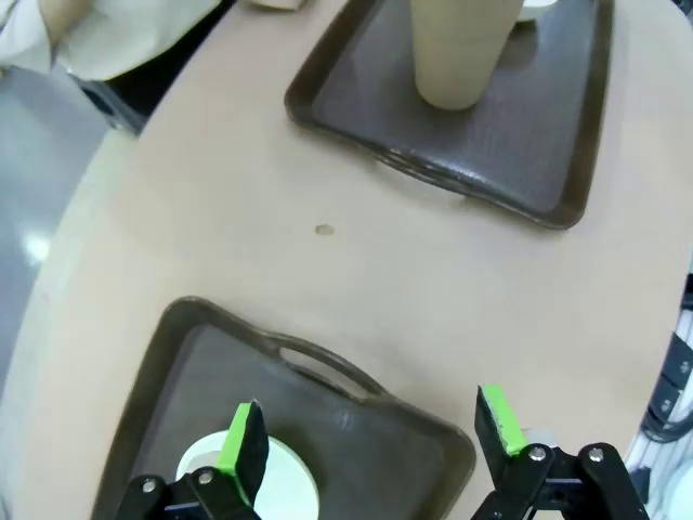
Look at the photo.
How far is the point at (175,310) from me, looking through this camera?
The z-distance from the camera to the point at (175,310) is 312 millimetres.
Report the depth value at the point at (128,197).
The camera depth at the point at (128,197) is 362 millimetres.
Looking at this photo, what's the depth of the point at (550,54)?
The photo places the point at (550,54) at a depth of 345 millimetres.
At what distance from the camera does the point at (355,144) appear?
From the viewpoint of this photo, the point at (355,144) is 334 millimetres away.
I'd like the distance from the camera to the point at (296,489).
The point at (296,489) has a depth from the camera of 251 millimetres.
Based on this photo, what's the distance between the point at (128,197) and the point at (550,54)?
The distance of the point at (128,197) from the point at (550,54) is about 475 millimetres.
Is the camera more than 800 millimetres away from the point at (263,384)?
no
